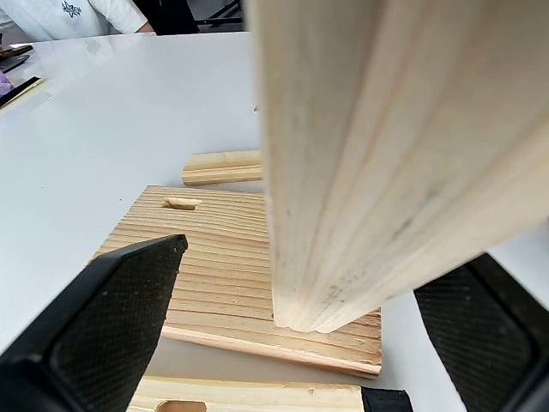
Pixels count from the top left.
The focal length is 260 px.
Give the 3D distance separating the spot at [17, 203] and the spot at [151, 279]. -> Just about 38.0 cm.
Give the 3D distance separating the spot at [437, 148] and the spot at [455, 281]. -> Just about 4.1 cm.
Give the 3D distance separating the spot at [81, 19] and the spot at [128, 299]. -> Just about 119.0 cm.
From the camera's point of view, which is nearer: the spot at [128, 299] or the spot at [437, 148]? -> It looks like the spot at [437, 148] is nearer.
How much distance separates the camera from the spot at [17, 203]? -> About 31.8 cm from the camera.
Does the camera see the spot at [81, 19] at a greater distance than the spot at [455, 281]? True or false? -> true
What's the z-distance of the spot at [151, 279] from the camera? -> I'd say 7.6 cm.
